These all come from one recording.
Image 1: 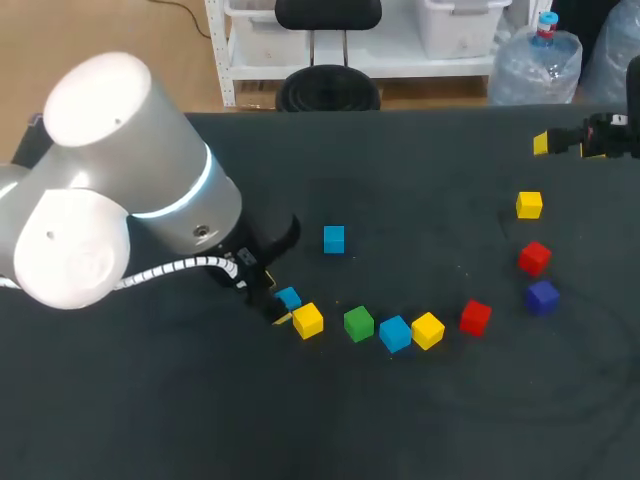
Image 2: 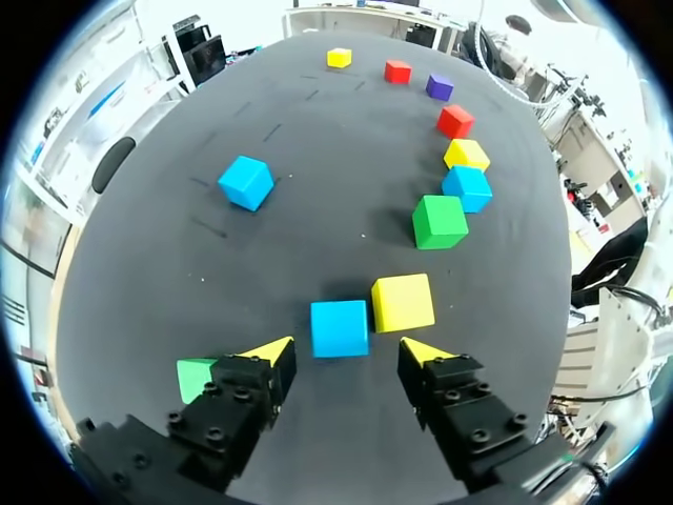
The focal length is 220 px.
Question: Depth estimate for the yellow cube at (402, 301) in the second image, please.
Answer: 11.7 centimetres.

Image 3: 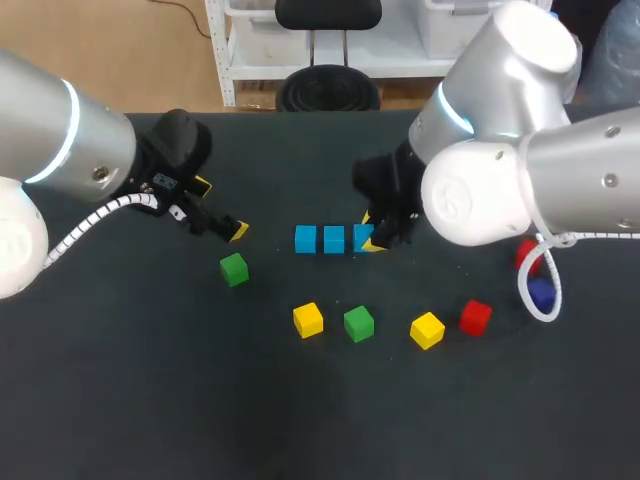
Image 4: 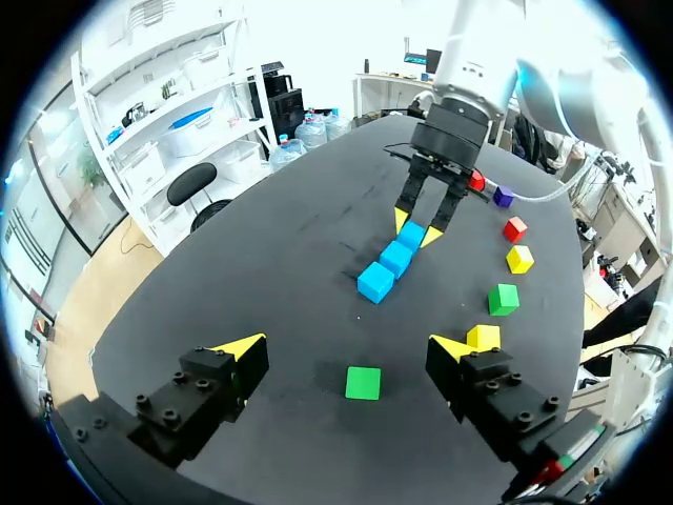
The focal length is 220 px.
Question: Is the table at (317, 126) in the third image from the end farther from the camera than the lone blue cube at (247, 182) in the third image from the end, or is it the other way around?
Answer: The table.

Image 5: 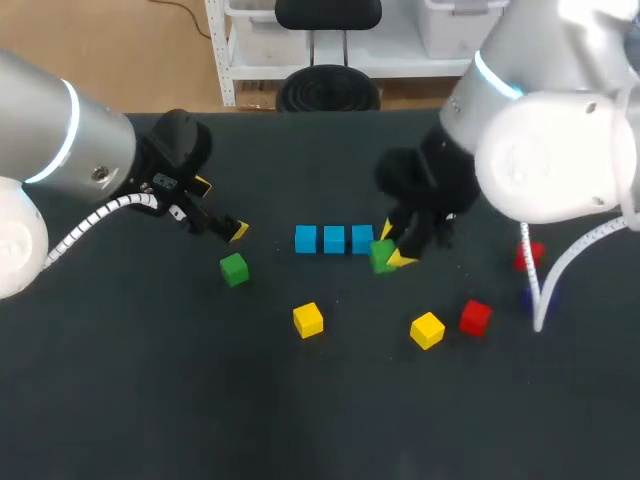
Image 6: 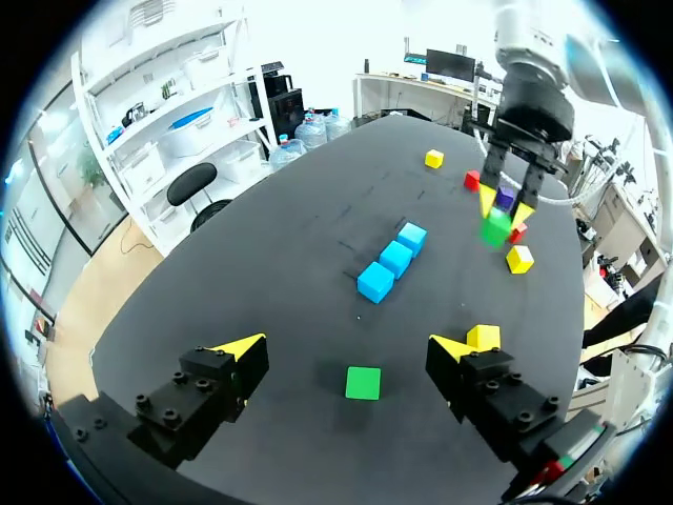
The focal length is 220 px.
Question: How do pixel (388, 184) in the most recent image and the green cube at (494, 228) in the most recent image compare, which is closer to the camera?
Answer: The green cube at (494, 228) in the most recent image.

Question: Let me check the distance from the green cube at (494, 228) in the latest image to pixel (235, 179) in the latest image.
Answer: 169.0 centimetres.

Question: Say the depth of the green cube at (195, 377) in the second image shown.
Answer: 9.6 centimetres.

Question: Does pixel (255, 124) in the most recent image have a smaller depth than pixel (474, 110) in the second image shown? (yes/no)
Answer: No.

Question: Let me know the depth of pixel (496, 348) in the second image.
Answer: 13.3 centimetres.

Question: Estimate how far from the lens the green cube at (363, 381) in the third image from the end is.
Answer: 17.5 centimetres.

